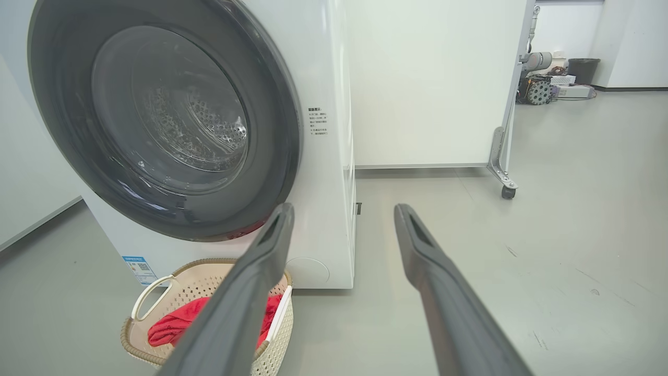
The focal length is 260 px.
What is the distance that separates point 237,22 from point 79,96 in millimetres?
334

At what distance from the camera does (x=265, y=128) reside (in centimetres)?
39.1

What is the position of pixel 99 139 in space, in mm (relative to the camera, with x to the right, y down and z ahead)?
(-425, -86, 458)

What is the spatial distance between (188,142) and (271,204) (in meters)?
0.209

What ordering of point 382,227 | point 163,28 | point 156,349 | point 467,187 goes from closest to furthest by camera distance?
1. point 163,28
2. point 156,349
3. point 382,227
4. point 467,187

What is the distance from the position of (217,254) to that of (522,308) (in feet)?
2.258

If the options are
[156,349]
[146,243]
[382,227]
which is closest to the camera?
[156,349]

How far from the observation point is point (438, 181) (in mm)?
1075

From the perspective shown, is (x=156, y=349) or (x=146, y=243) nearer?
(x=156, y=349)

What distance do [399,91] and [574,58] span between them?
2661 mm

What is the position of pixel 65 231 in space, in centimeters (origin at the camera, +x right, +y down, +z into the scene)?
(-104.6, 17.8, 96.8)

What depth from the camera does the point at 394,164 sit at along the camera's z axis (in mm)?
1089

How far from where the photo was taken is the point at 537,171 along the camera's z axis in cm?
108.5

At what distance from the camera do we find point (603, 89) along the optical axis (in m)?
2.229

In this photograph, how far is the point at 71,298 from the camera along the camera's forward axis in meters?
0.677

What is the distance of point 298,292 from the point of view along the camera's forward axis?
2.101ft

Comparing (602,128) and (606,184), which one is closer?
(606,184)

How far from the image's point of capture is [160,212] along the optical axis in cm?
49.1

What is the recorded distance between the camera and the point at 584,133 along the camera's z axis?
1411 mm

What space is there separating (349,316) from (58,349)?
0.671 meters

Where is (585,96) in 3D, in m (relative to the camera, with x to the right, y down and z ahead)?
(2.172, -0.769, 2.085)

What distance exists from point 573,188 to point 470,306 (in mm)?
1249

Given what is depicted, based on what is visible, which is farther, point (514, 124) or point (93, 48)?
point (514, 124)
